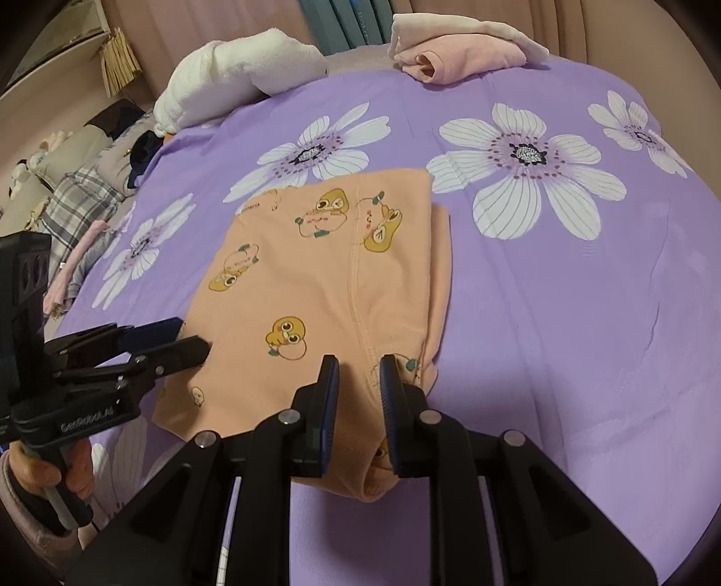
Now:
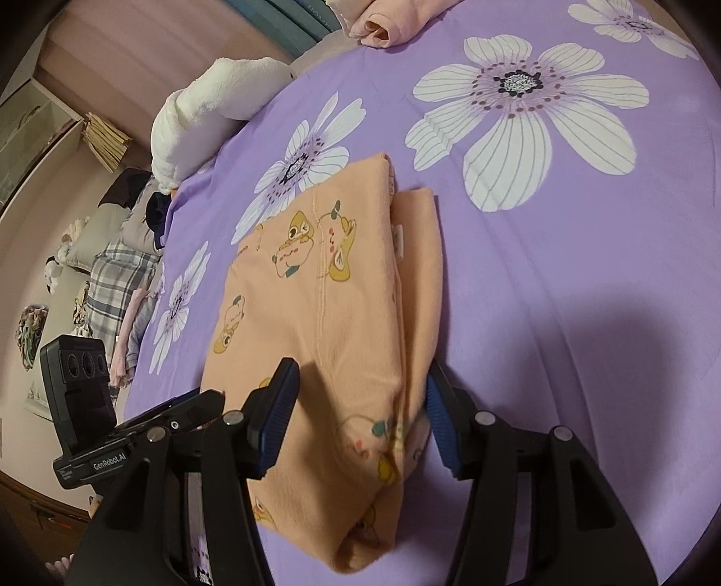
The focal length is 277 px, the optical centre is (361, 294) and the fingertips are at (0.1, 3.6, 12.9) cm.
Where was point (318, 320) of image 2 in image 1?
[351, 276]
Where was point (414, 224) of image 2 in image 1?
[435, 229]
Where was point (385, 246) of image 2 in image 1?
[428, 236]
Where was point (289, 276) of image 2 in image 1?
[317, 237]
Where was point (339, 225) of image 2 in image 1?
[379, 210]
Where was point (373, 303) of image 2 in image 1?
[412, 273]
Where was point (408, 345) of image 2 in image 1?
[429, 311]
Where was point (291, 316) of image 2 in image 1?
[316, 270]
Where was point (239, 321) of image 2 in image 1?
[249, 265]
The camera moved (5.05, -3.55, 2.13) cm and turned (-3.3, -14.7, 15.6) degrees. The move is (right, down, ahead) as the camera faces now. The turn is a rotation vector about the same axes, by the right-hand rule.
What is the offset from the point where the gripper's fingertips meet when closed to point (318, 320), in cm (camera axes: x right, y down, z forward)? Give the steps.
Same point in image 1: (351, 276)
Lens distortion: small
Without the rotation = (351, 276) rotated by (3.3, 14.7, -15.6) degrees = (415, 253)
Shift in x = 415 - 318 = 97 px
Pixels from centre = 415 - 361 = 54 px
Depth = (focal length * move right - pixels from centre * move ahead) / shift = (277 * 5.05 - 54 * 2.13) / 97 = (1398.85 - 115.02) / 97 = 1283.83 / 97 = 13.2 cm
Right of the camera = (x - centre x) * depth / focal length = (318 - 361) * 13.2 / 277 = -2.0 cm
Down from the camera = (y - centre y) * depth / focal length = (320 - 294) * 13.2 / 277 = 1.2 cm
Offset = (right, down, depth) - fingertips = (-2.0, 1.2, 13.2) - (0.1, 3.6, 12.9) = (-2.1, -2.4, 0.3) cm
Is that point where the fingertips would close? no
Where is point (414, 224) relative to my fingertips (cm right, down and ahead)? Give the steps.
Same point in image 1: (435, 229)
Lens distortion: small
Without the rotation = (435, 229) rotated by (3.3, 14.7, -15.6) degrees = (494, 174)
Shift in x = 494 - 414 = 80 px
Pixels from centre = 494 - 361 = 133 px
Depth = (focal length * move right - pixels from centre * move ahead) / shift = (277 * 5.05 - 133 * 2.13) / 80 = (1398.85 - 283.29) / 80 = 1115.56 / 80 = 13.9 cm
Right of the camera: about 2.8 cm
Down from the camera: about -3.7 cm
Offset = (right, down, depth) - fingertips = (2.8, -3.7, 13.9) - (0.1, 3.6, 12.9) = (2.7, -7.3, 1.0) cm
Is that point where the fingertips would close? no
